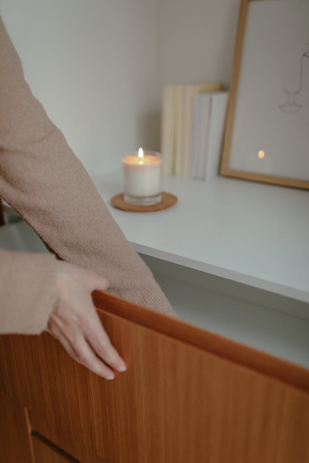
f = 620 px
The distance from the camera to the lit candle comes out to 1.182 m.
The segment joining the stack of book at (x=192, y=129) and the lit candle at (x=142, y=177) has a length of 0.217 m.
Comparing the spot at (x=83, y=246) with the stack of book, the nearer to the camera is the spot at (x=83, y=246).
The spot at (x=33, y=368) lies at a distance from the wooden coaster at (x=134, y=208) of about 0.385 m.
The distance from the camera to the wooden coaster comes out to 1.174 m.
The depth of the spot at (x=239, y=260) is 0.985 m.
